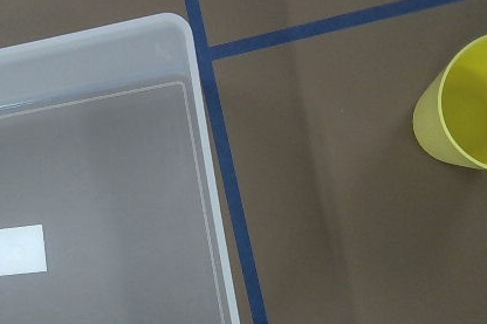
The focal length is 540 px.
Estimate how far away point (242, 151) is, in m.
0.386
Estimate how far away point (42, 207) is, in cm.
40.3
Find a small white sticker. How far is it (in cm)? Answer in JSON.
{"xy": [15, 248], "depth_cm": 40.6}
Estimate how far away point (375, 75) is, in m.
0.375
